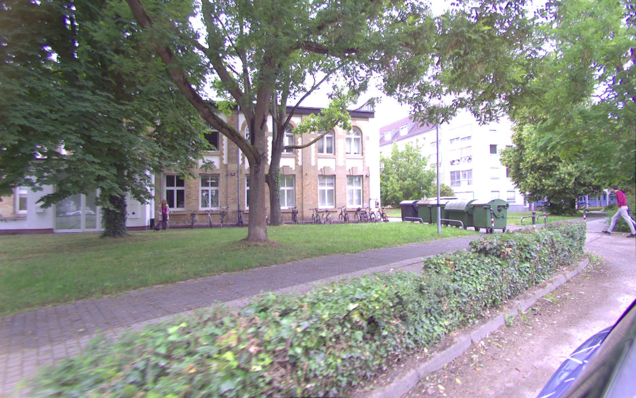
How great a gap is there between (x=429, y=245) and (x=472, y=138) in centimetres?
4133

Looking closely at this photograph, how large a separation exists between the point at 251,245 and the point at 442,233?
7.13 meters

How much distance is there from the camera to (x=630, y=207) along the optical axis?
12.6m

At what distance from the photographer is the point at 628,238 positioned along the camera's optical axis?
11786 mm

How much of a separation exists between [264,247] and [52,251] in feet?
20.6

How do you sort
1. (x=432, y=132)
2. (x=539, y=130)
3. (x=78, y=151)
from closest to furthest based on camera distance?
1. (x=78, y=151)
2. (x=539, y=130)
3. (x=432, y=132)

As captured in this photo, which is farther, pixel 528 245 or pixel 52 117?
pixel 52 117

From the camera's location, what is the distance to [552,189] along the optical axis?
89.7 feet

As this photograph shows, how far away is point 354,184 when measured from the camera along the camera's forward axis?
79.9ft

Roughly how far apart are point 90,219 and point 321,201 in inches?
567

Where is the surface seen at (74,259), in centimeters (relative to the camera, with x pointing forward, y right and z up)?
(753, -549, -141)

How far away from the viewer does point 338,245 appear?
9.24 metres

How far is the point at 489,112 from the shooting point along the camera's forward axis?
8375 millimetres

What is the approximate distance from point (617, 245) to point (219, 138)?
1984 centimetres

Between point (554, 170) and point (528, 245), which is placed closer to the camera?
point (528, 245)

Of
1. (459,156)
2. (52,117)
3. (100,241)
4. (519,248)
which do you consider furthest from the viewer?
(459,156)

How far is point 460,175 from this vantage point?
47.6 m

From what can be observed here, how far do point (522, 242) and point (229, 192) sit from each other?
1846 cm

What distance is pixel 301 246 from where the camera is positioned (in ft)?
30.1

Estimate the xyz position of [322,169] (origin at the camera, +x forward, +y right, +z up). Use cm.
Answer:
(2293, 58, 172)

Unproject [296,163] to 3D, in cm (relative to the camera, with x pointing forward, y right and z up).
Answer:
(2250, -117, 212)

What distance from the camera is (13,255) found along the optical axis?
356 inches

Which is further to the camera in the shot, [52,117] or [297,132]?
[297,132]
